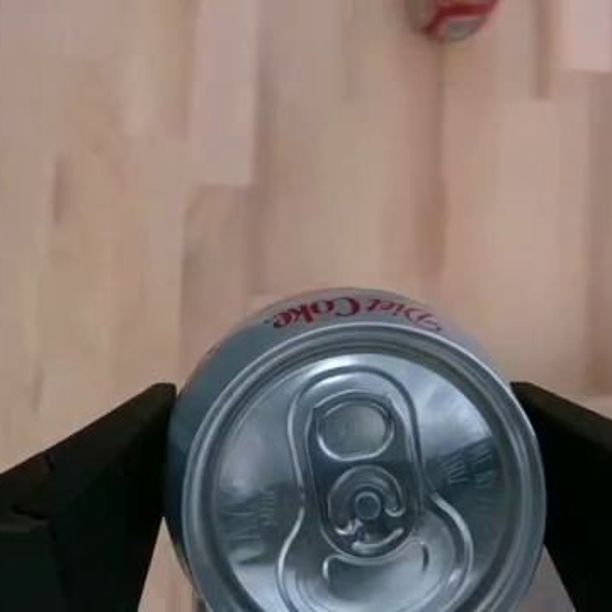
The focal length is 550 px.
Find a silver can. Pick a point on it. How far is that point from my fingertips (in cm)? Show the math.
Where the fingertips would meet: at (350, 404), depth ≈ 10.9 cm
Silver can: at (356, 495), depth ≈ 7.9 cm
Ahead = object depth - fingertip depth = 7.9 - 10.9 = -3.0 cm
Right of the fingertips ≈ -0.2 cm
Down from the fingertips ≈ 0.8 cm
Total distance = √(ahead² + right² + down²) = √((-3.0)² + (-0.2)² + 0.8²) = 3.1 cm
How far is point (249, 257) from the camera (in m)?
0.39
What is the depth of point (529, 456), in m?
0.08
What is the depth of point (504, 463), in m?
0.08
